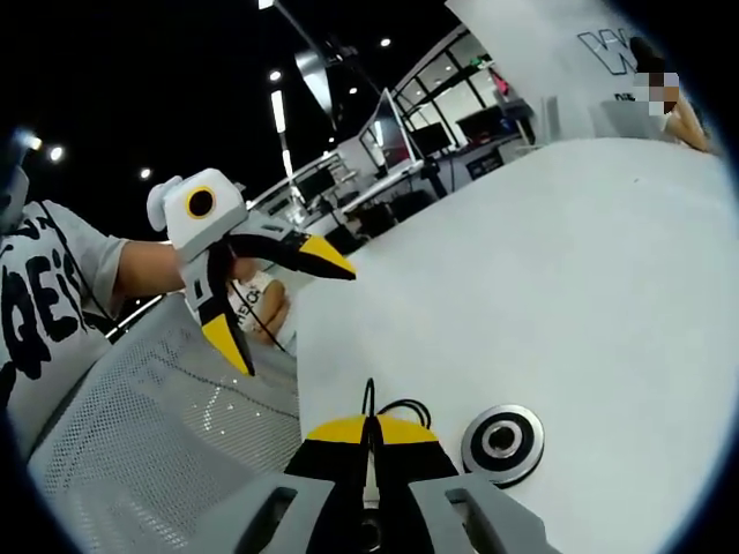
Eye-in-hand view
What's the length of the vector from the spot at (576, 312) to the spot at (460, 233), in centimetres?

23.9 centimetres

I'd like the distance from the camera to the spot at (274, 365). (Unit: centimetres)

28.6 centimetres

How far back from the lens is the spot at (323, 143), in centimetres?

379.7 centimetres

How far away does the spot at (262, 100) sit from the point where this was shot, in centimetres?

193.6 centimetres

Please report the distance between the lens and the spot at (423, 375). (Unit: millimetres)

172 millimetres

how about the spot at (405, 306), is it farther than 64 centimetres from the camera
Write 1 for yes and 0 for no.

0

